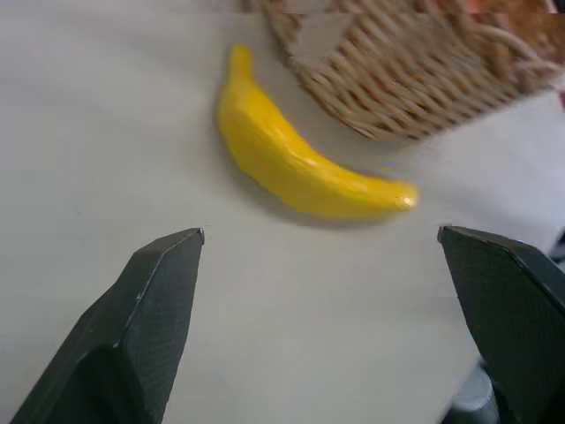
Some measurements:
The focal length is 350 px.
the banana at <301, 167> vs pixel <380, 180> farther: Pixel <380, 180>.
nearer to lens (pixel <465, 294> / the wicker basket at <397, 80>): Pixel <465, 294>.
the wicker basket at <397, 80> ↔ pixel <465, 294> distance: 152 mm.
pixel <505, 313> distance to camera: 72 mm.
camera-to-pixel <218, 175> distance: 171 mm.
pixel <276, 41> depth estimate: 211 mm.
the banana at <301, 167> → pixel <228, 90> length: 55 mm.
